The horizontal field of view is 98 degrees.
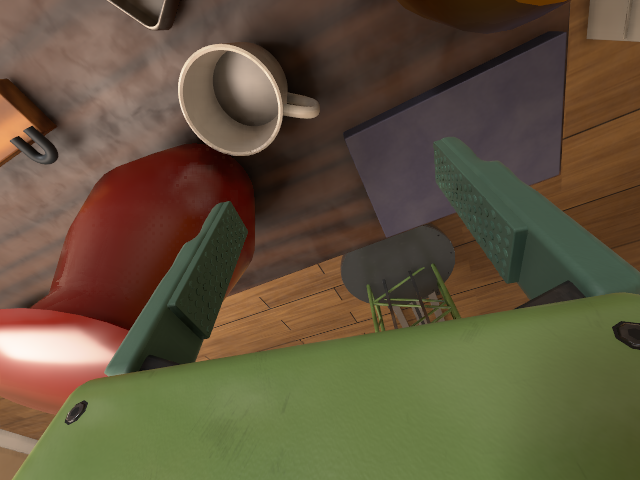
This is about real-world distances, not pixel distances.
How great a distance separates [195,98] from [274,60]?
0.300ft

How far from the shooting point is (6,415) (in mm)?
2754

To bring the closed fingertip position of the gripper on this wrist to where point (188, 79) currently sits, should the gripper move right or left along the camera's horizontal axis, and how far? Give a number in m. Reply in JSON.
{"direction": "left", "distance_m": 0.124}

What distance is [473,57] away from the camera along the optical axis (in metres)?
0.309

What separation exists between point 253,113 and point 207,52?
0.355ft

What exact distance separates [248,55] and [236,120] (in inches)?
4.74

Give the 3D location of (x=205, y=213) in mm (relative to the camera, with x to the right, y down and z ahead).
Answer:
(-107, -25, 257)

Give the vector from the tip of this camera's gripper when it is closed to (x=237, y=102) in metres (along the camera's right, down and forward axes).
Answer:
(-0.104, -0.139, 0.185)

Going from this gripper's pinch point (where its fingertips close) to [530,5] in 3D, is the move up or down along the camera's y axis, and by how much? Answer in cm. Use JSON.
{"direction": "up", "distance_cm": 11.8}

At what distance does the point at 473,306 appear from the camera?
1776mm

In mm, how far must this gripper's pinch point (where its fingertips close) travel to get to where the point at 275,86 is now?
156

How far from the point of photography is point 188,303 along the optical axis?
0.327 feet

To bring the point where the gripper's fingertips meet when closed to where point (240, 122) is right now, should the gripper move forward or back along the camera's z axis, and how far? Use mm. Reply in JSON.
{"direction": "forward", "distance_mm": 199}

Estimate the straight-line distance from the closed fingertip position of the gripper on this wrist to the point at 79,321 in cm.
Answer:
15.7

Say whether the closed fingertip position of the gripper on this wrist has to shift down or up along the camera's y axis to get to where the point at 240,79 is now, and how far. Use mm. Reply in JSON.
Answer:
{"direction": "up", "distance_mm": 158}

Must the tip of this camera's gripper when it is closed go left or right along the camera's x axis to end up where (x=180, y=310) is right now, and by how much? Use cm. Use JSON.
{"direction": "left", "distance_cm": 5.4}

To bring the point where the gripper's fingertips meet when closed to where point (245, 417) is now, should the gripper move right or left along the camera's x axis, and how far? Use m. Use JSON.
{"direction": "left", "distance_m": 0.017}

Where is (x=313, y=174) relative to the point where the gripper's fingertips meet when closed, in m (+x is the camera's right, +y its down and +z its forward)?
(-0.015, -0.068, 0.249)

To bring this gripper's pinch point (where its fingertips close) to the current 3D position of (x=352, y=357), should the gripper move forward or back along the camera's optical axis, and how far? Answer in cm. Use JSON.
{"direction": "back", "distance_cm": 9.8}

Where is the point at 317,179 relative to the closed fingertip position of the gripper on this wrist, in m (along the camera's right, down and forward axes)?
(-0.009, -0.062, 0.254)
